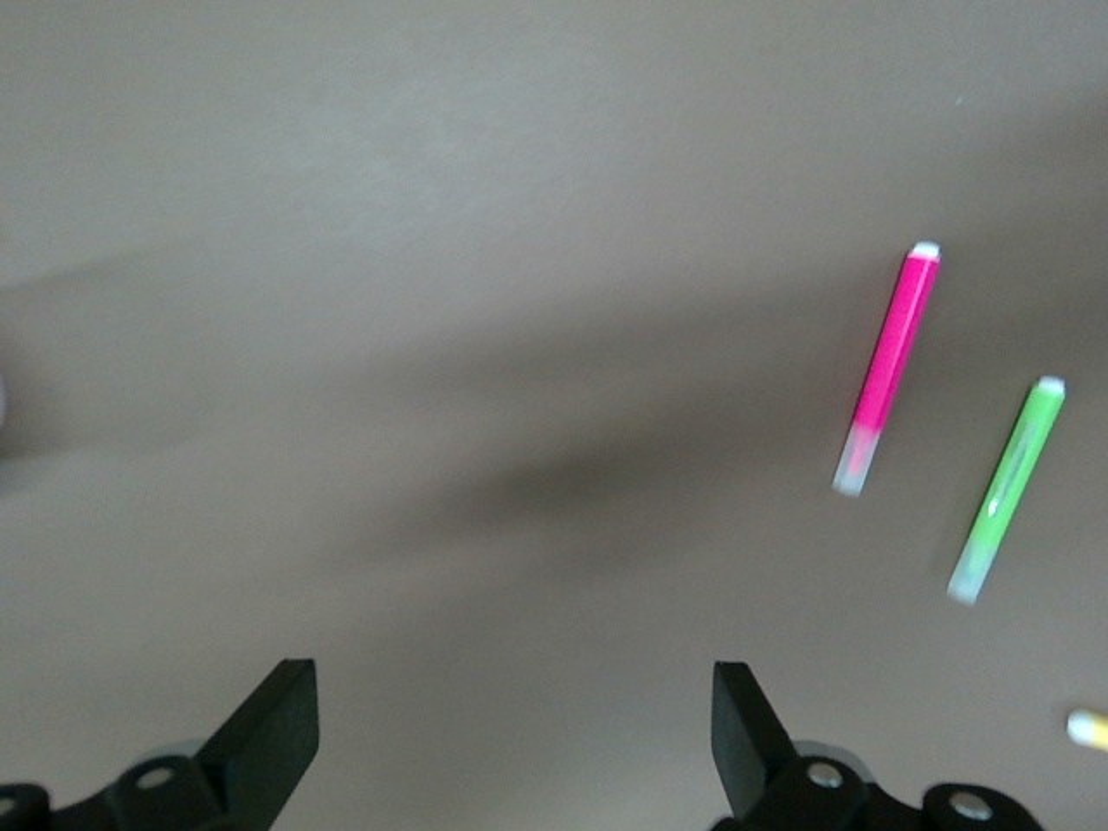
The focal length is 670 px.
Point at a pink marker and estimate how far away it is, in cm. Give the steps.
Location: (890, 367)
Opposite edges: (844, 494), (928, 243)
Apparent span = sqrt((928 - 844)^2 + (494 - 243)^2) = 265 px
Real span ≈ 13.4 cm
Distance from the camera = focal length * real span / apparent span = 670 * 13.4 / 265 = 33.9 cm
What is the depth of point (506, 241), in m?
0.309
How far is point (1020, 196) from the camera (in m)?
0.330
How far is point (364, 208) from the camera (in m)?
0.300
